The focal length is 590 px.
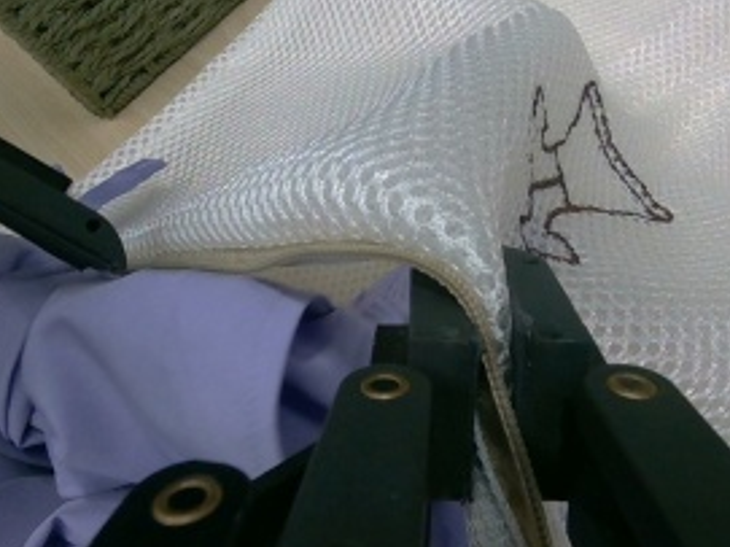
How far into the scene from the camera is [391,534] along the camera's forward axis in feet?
0.167

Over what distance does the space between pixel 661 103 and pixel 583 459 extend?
198 mm

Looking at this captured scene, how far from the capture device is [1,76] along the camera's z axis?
0.319 m

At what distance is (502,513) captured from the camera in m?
0.080

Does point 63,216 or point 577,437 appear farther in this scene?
point 63,216

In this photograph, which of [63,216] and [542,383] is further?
[63,216]

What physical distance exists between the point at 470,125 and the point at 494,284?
0.047 metres

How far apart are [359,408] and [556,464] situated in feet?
0.096

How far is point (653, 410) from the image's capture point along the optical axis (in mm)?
64

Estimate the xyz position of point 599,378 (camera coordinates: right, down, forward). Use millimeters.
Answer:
(29, 13, 70)

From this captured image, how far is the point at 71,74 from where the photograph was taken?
265mm

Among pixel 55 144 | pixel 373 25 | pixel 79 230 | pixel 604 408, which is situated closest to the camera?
pixel 604 408

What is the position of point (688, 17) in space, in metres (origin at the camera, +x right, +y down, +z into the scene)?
(0.135, -0.107, 0.229)

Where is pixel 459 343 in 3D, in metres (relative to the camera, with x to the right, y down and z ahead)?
(0.013, 0.009, 0.079)

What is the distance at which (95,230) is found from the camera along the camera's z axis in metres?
0.148

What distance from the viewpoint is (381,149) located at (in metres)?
0.107

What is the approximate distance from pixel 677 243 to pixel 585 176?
39 millimetres

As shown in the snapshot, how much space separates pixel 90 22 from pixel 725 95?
264 millimetres

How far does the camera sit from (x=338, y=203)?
0.337ft

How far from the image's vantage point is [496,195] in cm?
11.1

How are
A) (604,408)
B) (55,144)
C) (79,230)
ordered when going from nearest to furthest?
(604,408) → (79,230) → (55,144)

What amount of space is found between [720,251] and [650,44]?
0.319 ft

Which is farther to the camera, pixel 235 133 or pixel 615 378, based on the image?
pixel 235 133
